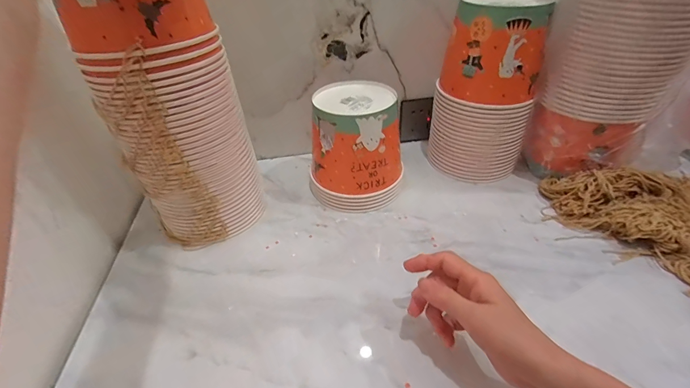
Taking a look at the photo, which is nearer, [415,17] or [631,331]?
[631,331]

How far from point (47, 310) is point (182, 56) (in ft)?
1.05

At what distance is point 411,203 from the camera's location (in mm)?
552

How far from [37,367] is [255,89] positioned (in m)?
0.48

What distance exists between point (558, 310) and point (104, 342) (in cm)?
54.8

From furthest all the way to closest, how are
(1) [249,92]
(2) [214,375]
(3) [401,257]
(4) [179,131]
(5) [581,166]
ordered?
(1) [249,92] > (5) [581,166] > (3) [401,257] > (4) [179,131] > (2) [214,375]

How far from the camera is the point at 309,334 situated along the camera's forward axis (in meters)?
0.39

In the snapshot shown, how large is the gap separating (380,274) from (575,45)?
41.4cm

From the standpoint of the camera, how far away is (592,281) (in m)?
0.42

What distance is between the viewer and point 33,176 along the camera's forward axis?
14.97 inches

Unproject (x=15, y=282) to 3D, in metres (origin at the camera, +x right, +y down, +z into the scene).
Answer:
(-0.335, 0.090, 0.337)

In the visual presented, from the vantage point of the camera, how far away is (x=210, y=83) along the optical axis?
1.346 feet

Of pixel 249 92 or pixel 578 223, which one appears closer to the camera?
pixel 578 223

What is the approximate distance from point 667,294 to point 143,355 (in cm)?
63.3

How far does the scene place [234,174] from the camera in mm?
481

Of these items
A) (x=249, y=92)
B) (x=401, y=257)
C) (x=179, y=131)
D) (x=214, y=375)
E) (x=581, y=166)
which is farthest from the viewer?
(x=249, y=92)

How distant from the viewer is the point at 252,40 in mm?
562

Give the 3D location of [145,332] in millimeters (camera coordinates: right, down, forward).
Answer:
(-242, 168, 400)

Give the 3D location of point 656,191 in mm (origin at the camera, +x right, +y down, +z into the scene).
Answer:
(458, -4, 485)

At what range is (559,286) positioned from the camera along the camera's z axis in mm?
426

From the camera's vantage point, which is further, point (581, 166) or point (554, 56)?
point (581, 166)

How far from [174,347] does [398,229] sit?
1.096 feet

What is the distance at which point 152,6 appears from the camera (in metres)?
0.33
